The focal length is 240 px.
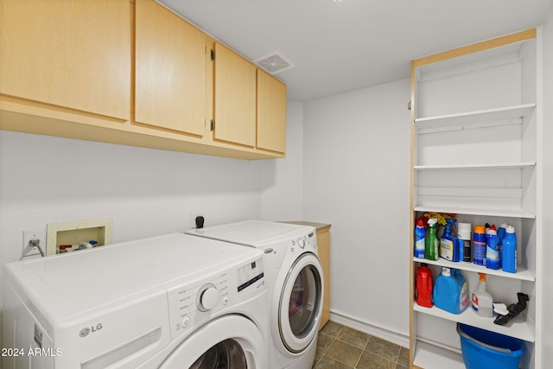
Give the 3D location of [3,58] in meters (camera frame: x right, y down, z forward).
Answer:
(-0.89, -0.41, 0.79)

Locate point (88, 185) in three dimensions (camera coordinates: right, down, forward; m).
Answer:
(-1.04, 0.00, 1.33)

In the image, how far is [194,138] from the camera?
142 cm

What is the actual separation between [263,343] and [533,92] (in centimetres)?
209

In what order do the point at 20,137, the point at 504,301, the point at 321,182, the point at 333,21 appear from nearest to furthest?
the point at 20,137
the point at 333,21
the point at 504,301
the point at 321,182

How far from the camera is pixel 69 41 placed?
3.04ft

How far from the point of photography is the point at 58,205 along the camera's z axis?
123 centimetres

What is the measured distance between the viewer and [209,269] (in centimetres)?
95

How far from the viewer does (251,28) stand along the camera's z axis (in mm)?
1456

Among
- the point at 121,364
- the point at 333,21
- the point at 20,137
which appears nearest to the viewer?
the point at 121,364

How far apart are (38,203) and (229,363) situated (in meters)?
1.19

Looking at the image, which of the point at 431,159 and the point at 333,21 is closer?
the point at 333,21

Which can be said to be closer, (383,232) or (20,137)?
(20,137)

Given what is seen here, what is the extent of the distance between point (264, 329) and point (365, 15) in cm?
173

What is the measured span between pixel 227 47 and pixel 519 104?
2020 millimetres

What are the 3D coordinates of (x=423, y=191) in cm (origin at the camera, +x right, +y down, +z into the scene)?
(119, 6, 195)

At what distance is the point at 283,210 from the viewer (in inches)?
105

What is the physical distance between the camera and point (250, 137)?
5.86 feet

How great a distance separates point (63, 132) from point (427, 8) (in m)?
1.93

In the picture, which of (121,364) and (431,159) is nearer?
(121,364)

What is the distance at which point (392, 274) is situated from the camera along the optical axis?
216cm

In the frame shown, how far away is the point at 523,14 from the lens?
131 cm

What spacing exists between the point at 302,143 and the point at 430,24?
153 centimetres
